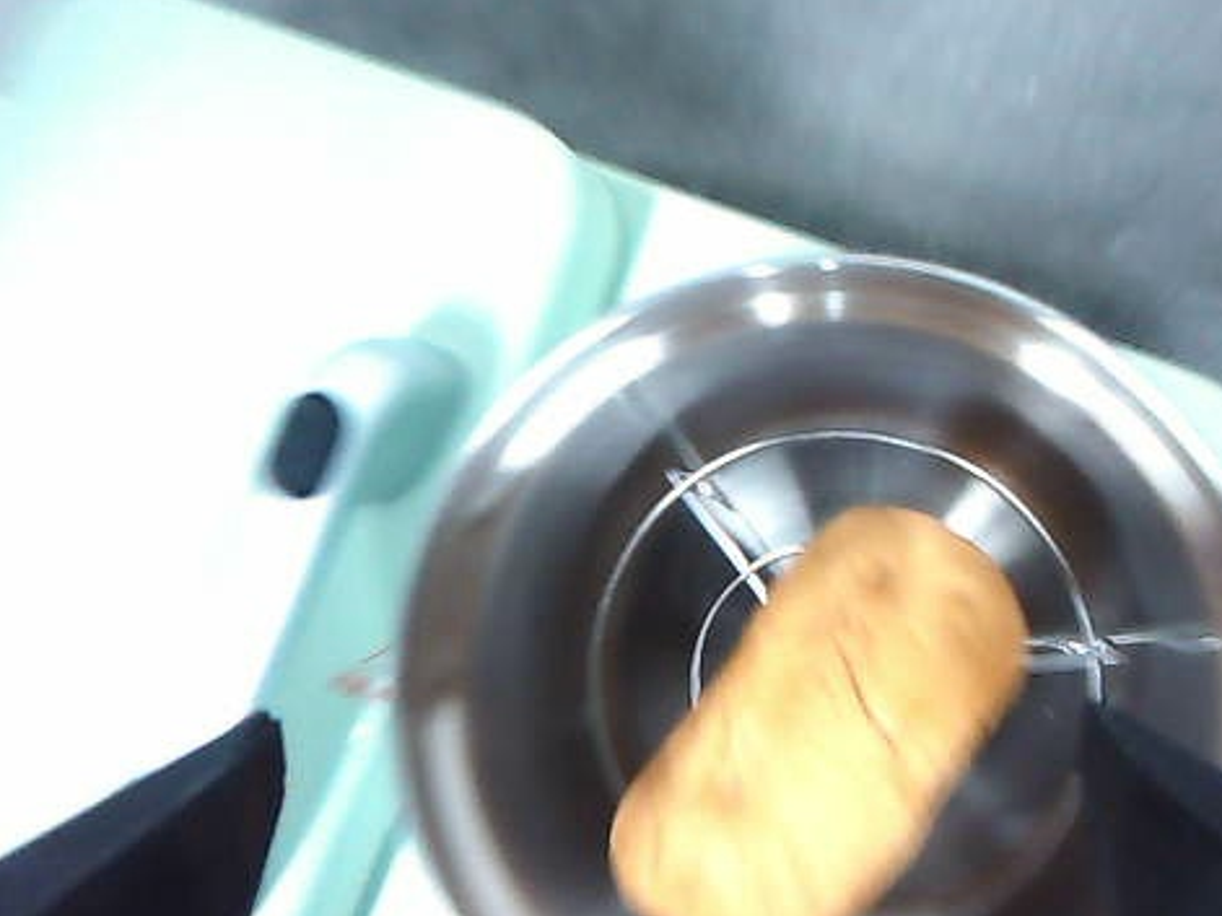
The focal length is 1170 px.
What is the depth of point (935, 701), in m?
0.197
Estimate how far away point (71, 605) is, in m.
0.286
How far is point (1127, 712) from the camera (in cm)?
20.1
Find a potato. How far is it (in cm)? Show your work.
Location: (795, 792)
Opposite edges: (722, 672), (930, 823)
Span in pixels = √((930 − 722)² + (823 − 672)²) = 257 px
True span ≈ 4.3 cm
Depth = focal length × true span ÷ span in pixels = 1170 × 4.3 ÷ 257 = 19.6 cm
